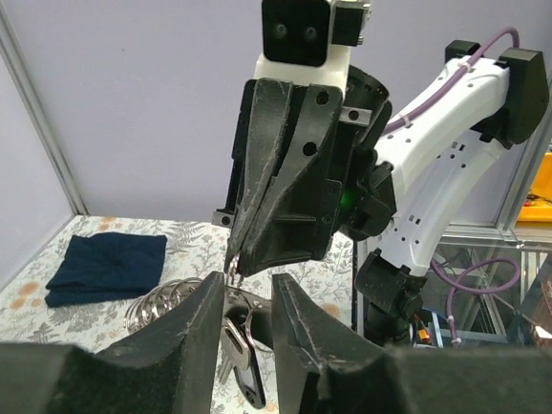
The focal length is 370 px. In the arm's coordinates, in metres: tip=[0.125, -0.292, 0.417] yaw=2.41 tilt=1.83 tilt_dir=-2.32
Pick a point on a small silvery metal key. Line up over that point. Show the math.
Small silvery metal key: at (236, 349)
Spot straight below the gripper: (247, 303)
Error right in the image ~ -0.006 m
Error up in the image ~ -0.012 m
Image right, in the arm's axes = (cos(yaw), sin(yaw)) = (cos(2.41), sin(2.41)) = (-0.744, 0.668)
Image up, in the arm's axes = (-sin(yaw), cos(yaw)) = (-0.668, -0.744)
Move = error right * image right + error up * image up = -0.006 * (-0.744, 0.668) + (-0.012) * (-0.668, -0.744) = (0.012, 0.005) m
Goal = tip + move = (0.125, -0.292) + (0.012, 0.005) = (0.137, -0.287) m
Length of the move = sqrt(0.012**2 + 0.005**2) = 0.013 m
Already lined up (within 0.02 m)? 0.013 < 0.02, so yes
